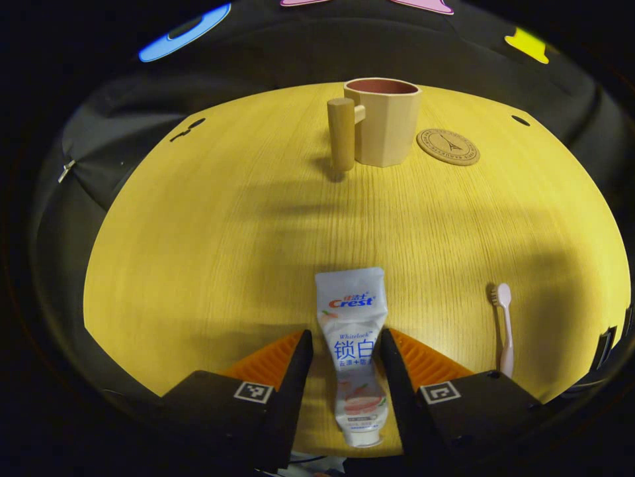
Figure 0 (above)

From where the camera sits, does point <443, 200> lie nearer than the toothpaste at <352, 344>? no
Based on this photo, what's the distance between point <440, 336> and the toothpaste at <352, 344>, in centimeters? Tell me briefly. About 7.3 centimeters, straight-line.
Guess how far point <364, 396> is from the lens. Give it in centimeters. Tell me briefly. Somewhere near 9.1 centimeters.
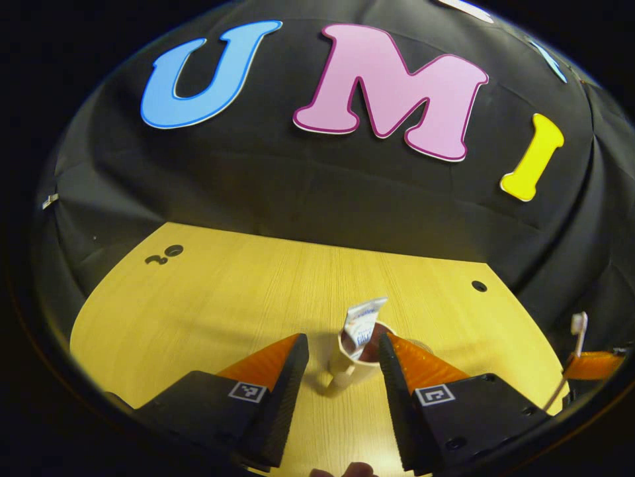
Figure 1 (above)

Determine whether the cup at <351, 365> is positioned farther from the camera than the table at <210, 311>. no
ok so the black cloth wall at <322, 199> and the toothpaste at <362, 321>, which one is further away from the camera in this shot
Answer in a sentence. The black cloth wall, it's more distant.
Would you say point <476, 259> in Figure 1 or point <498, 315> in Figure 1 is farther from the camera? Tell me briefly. Probably point <476, 259> in Figure 1.
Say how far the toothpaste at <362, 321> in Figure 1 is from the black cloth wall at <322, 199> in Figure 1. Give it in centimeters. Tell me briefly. roughly 33.0 centimeters
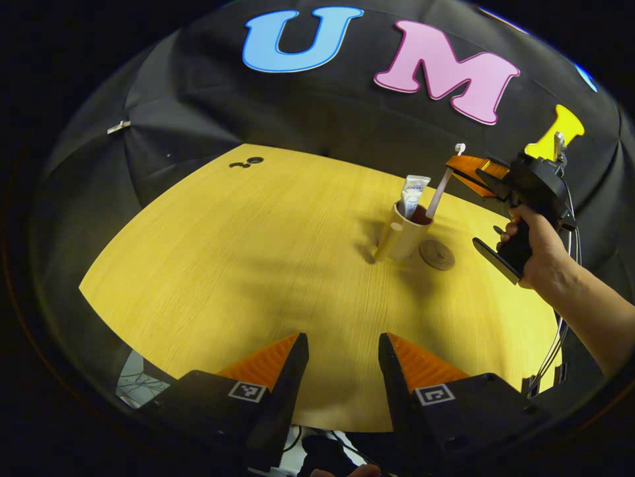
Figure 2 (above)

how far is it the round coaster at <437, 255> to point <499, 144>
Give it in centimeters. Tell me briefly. 45.3 centimeters
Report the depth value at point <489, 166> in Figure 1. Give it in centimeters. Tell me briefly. Maybe 34.2 centimeters.
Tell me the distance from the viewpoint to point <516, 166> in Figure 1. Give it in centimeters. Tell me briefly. Approximately 32.0 centimeters.
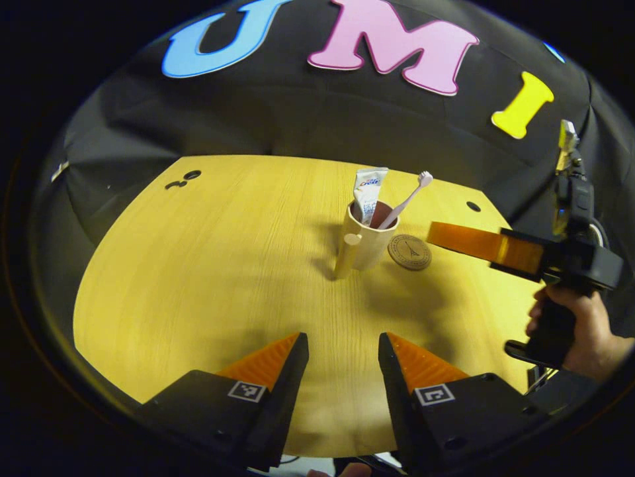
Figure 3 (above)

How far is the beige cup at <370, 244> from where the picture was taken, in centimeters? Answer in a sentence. The depth is 27.2 centimeters.
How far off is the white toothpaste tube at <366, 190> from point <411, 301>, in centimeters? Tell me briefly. roughly 19.6 centimeters
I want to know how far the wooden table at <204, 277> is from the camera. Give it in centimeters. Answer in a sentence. The wooden table at <204, 277> sits about 28.6 centimeters away.
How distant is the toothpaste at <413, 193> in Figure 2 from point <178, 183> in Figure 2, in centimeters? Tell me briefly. Close to 59.1 centimeters.
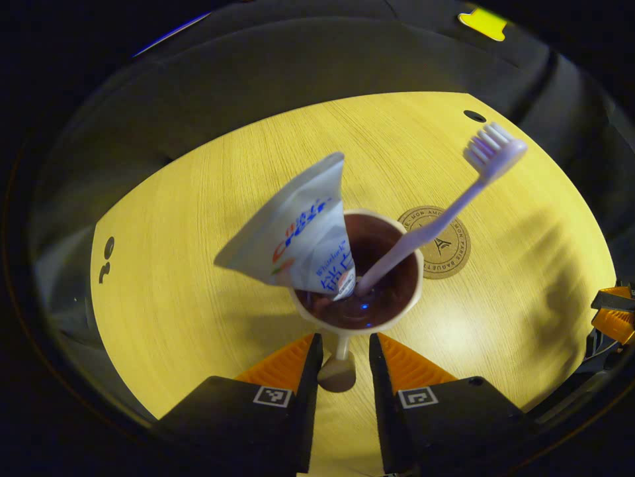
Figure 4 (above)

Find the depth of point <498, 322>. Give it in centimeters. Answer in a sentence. Its depth is about 14.5 centimeters.
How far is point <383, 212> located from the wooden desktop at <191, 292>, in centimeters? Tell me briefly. ~24.8 centimeters
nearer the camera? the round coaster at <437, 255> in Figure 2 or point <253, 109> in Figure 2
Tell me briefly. The round coaster at <437, 255> in Figure 2, I think.
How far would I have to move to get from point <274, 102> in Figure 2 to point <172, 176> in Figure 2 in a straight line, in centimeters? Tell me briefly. 47.7 centimeters or so.
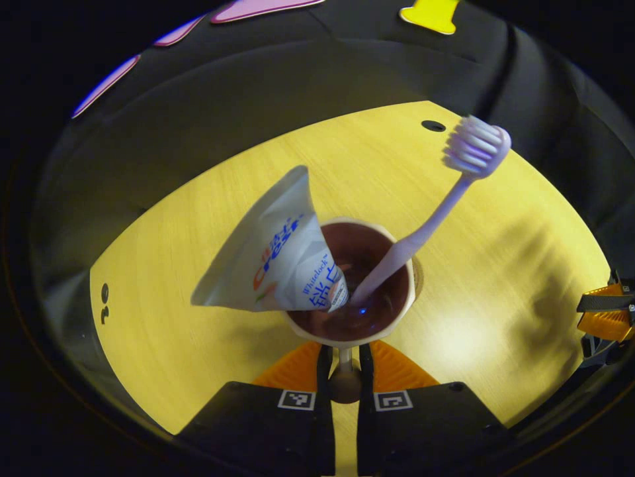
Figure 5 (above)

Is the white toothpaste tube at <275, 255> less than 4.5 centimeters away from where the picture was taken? no
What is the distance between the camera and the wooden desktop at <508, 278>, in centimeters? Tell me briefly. Depth: 17.1 centimeters.
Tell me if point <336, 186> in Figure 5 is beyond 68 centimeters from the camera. no
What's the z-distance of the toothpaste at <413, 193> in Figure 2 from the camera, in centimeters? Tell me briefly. 31.6 centimeters or so.
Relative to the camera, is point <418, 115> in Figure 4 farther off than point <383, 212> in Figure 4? yes
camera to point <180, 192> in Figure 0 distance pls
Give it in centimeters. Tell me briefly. Around 26.8 centimeters.
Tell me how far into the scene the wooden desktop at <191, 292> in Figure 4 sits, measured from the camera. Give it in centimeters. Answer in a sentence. I'd say 21.4 centimeters.
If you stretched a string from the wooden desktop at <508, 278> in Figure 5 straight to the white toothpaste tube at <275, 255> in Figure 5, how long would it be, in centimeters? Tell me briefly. 26.3 centimeters or so.
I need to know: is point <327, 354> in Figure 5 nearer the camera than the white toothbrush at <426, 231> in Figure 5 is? no
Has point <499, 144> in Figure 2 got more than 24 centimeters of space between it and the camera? yes
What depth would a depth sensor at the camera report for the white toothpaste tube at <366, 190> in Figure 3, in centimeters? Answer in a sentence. The white toothpaste tube at <366, 190> in Figure 3 sits about 25.7 centimeters away.
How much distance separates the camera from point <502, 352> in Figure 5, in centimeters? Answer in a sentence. It's about 13.0 centimeters away.
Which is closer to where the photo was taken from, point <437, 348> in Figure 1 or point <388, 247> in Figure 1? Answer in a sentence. Point <437, 348> in Figure 1 sits closer.
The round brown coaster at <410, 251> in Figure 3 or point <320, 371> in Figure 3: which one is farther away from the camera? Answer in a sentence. The round brown coaster at <410, 251> in Figure 3 is further away.
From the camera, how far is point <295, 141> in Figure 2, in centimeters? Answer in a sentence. It's 64.4 centimeters away.
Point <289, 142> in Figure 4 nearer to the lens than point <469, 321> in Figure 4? no
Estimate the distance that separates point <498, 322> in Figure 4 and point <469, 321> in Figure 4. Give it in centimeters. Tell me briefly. Estimated: 4.2 centimeters.
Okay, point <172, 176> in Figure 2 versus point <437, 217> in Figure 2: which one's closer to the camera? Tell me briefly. Point <437, 217> in Figure 2.
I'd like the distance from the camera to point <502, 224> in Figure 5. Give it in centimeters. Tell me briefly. Approximately 20.5 centimeters.
